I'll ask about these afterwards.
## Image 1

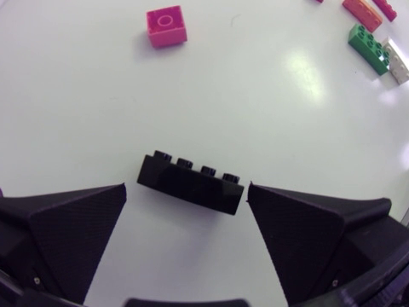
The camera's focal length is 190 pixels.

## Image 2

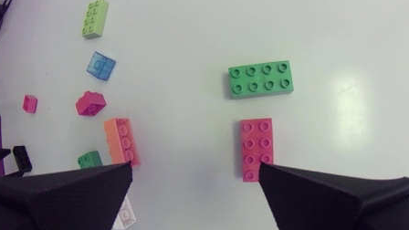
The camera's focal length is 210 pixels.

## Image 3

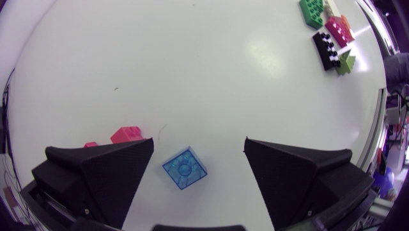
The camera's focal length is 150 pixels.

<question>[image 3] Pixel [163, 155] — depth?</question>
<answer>Roughly 150 millimeters.</answer>
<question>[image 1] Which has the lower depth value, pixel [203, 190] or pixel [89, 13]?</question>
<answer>Pixel [203, 190].</answer>
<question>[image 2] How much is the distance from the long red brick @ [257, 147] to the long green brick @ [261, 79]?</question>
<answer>Roughly 66 millimeters.</answer>
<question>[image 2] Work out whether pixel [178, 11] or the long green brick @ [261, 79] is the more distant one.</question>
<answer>Pixel [178, 11].</answer>
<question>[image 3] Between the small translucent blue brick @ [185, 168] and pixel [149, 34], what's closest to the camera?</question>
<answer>The small translucent blue brick @ [185, 168].</answer>
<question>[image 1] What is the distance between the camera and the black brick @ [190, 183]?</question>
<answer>Roughly 112 millimeters.</answer>
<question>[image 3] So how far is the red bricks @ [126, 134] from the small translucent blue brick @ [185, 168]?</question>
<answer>Roughly 64 millimeters.</answer>
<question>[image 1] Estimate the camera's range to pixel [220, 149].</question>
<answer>Roughly 145 millimeters.</answer>
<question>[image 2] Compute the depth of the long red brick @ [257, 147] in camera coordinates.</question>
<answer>Roughly 196 millimeters.</answer>
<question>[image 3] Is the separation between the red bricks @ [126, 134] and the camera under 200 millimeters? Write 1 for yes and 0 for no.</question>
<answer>1</answer>
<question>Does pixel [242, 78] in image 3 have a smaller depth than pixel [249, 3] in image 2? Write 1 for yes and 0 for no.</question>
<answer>1</answer>
